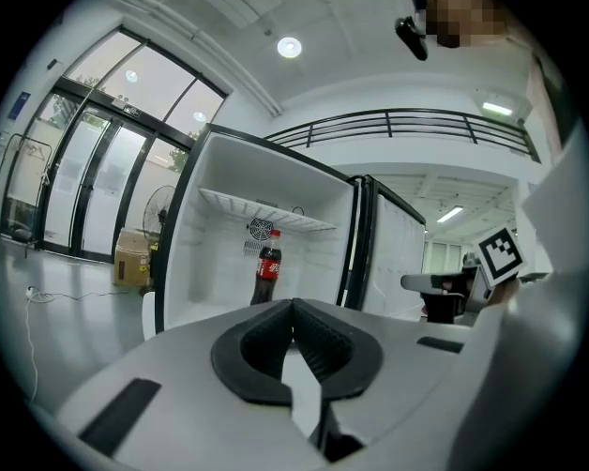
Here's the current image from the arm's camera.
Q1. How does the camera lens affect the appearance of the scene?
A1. The wide-angle fisheye lens makes straight lines appear curved and leaves the corners dark.

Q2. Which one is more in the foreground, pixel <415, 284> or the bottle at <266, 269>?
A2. Pixel <415, 284>.

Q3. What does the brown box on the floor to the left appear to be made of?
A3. Cardboard

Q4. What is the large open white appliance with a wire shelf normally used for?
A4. Keeping food and drinks cold

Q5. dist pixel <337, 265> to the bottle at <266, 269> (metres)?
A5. Approx. 0.184 m.

